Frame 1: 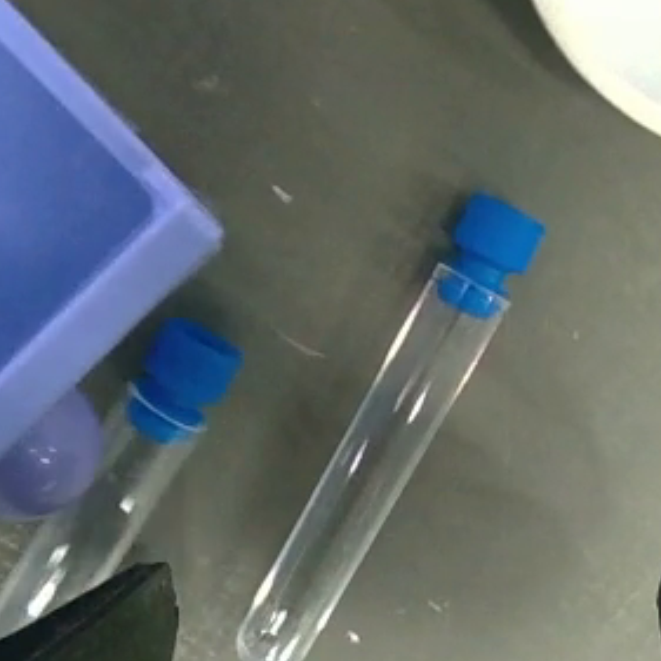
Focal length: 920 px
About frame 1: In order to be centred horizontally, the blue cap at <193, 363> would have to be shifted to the right.
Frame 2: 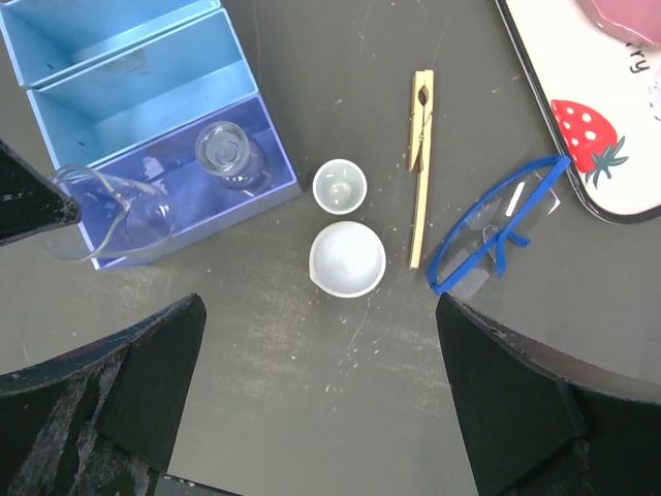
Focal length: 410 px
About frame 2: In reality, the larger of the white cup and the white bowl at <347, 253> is the white bowl.
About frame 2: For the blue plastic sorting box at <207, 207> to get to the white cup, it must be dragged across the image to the right.
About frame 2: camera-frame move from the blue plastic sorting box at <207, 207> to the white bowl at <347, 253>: 128 millimeters right, 43 millimeters down and 19 millimeters back
